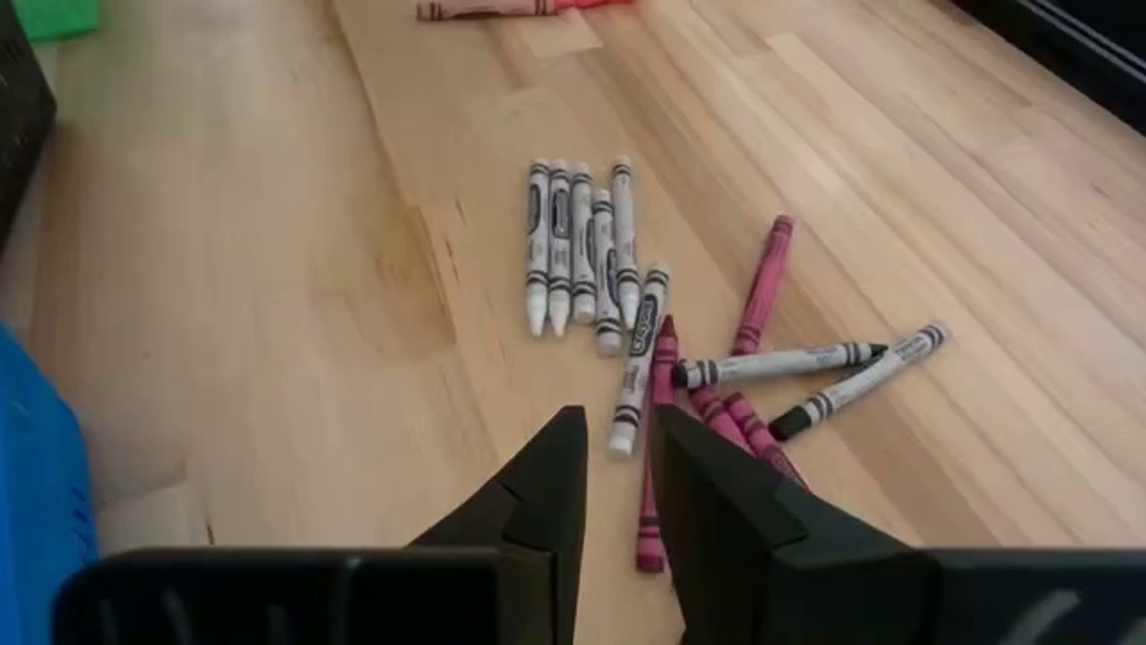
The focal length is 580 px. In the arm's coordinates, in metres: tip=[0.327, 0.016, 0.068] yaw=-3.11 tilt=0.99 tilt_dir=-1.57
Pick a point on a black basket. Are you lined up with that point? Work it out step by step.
Black basket: pixel (33, 124)
Going straight down, the gripper lands at: (591, 545)
Error right in the picture ≈ -0.232 m
Error up in the picture ≈ 0.160 m
Picture right, in the arm's axes = (cos(yaw), sin(yaw)) = (cos(-3.11), sin(-3.11)) = (-1.000, -0.032)
Picture up, in the arm's axes = (-sin(yaw), cos(yaw)) = (0.032, -1.000)
Move = error right × picture right + error up × picture up = -0.232 × (-1.000, -0.032) + 0.160 × (0.032, -1.000) = (0.237, -0.153) m
Goal = tip + move = (0.327, 0.016) + (0.237, -0.153) = (0.564, -0.137) m
Length of the move = √(0.237² + (-0.153)²) = 0.282 m
Lined up (within 0.02 m)? 0.282 ≥ 0.02, so no
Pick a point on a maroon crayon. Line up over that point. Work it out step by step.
Maroon crayon: pixel (761, 432)
Going straight down, the gripper lands at: (591, 545)
Error right in the picture ≈ 0.056 m
Error up in the picture ≈ 0.034 m
Picture right, in the arm's axes = (cos(yaw), sin(yaw)) = (cos(-3.11), sin(-3.11)) = (-1.000, -0.032)
Picture up, in the arm's axes = (-sin(yaw), cos(yaw)) = (0.032, -1.000)
Move = error right × picture right + error up × picture up = 0.056 × (-1.000, -0.032) + 0.034 × (0.032, -1.000) = (-0.055, -0.036) m
Goal = tip + move = (0.327, 0.016) + (-0.055, -0.036) = (0.272, -0.020) m
Length of the move = √((-0.055)² + (-0.036)²) = 0.066 m
Lined up already (within 0.02 m)? 0.066 ≥ 0.02, so no
